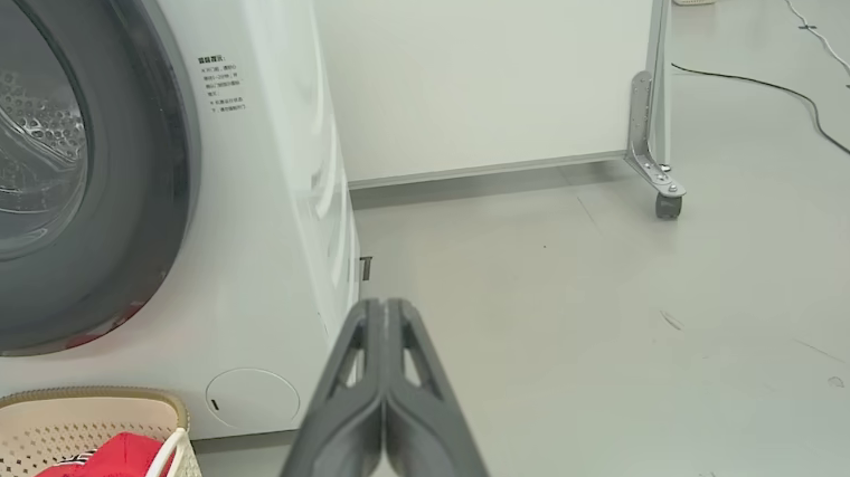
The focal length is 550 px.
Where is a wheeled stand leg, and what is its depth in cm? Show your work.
Position in the image: (638, 141)
Opposite edges: (631, 91), (668, 219)
Size in pixels = √((668 − 631)² + (219 − 91)²) = 133 px
Physical size ≈ 26.2 cm
Depth = focal length × physical size / size in pixels = 550 × 26.2 / 133 = 108.3 cm
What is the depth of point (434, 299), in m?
0.955
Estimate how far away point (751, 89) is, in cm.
151.9
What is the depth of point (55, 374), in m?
0.651
